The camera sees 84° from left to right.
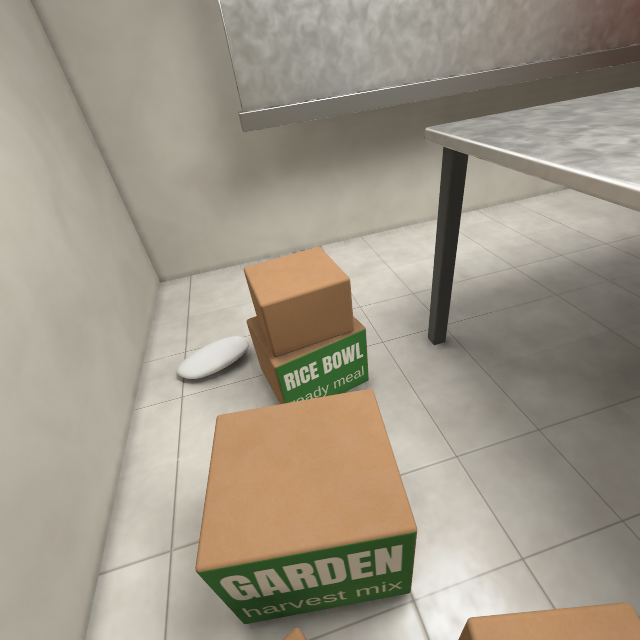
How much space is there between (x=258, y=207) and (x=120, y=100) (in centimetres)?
85.0

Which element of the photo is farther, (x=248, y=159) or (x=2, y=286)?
(x=248, y=159)

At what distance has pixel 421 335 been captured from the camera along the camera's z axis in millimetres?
1612

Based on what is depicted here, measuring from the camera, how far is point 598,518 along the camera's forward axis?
950 millimetres

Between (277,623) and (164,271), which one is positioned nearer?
(277,623)

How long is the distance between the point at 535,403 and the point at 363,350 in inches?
24.88

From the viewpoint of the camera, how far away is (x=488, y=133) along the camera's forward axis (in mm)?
950

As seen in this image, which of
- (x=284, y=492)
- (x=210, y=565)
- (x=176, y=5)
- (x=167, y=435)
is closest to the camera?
(x=210, y=565)

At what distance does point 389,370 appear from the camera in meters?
1.466

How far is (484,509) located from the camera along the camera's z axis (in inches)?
39.45

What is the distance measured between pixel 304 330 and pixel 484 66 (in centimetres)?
170.0

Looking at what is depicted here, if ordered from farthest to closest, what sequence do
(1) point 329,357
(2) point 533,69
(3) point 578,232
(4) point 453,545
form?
(3) point 578,232 > (2) point 533,69 > (1) point 329,357 > (4) point 453,545

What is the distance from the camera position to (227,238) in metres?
2.276

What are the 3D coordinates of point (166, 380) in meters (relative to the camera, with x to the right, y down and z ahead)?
(-0.685, 0.270, 1.581)

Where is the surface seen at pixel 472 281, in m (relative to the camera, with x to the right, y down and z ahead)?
(0.819, -0.207, 1.904)

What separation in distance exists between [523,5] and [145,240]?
231.2 cm

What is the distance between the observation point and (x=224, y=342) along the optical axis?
161.2cm

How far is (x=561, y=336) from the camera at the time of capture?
150.0 cm

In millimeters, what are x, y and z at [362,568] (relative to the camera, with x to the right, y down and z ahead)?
(88, 512, 730)

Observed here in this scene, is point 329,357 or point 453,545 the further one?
point 329,357

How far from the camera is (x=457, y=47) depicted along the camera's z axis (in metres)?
1.710

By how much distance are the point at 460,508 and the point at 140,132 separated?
2.182 m

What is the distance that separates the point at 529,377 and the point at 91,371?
1.591 m
